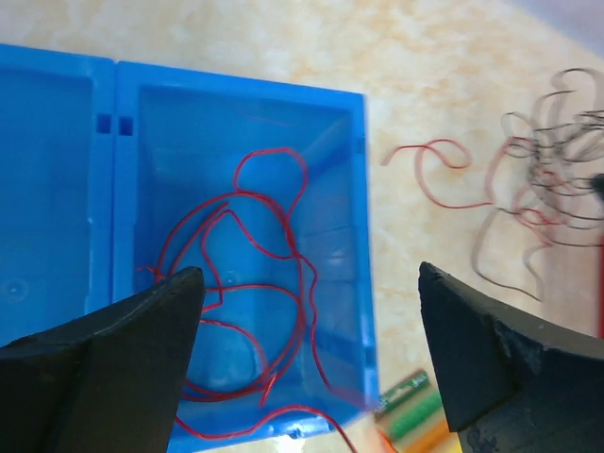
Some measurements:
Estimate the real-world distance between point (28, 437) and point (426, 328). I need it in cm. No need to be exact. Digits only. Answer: 12
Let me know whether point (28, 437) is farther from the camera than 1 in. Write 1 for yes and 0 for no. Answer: 1
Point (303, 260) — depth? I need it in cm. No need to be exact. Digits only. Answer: 33
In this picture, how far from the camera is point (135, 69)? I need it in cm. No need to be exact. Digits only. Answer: 20
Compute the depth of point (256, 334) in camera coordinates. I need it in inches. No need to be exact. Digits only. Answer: 12
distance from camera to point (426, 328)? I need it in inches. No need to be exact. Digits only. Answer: 5
